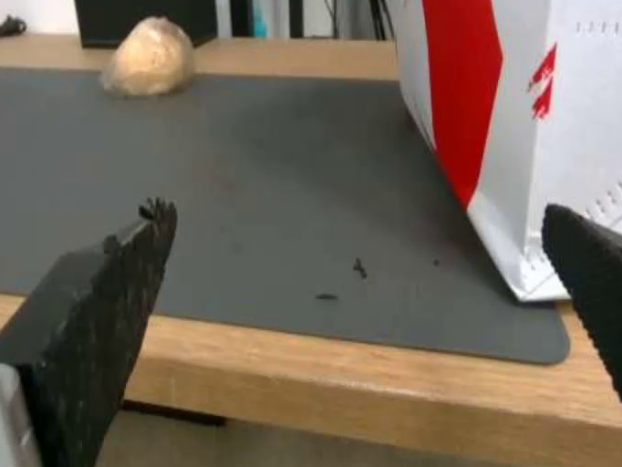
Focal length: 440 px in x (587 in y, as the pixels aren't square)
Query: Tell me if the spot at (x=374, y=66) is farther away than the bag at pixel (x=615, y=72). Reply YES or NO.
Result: YES
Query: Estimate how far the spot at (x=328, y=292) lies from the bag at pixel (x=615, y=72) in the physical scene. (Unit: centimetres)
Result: 15.5 cm
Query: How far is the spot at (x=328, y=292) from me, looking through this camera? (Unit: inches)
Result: 9.7 in
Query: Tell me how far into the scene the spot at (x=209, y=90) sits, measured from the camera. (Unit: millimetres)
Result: 547 mm
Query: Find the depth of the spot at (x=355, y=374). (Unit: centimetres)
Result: 19.9 cm
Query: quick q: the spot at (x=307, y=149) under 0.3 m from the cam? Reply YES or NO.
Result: NO
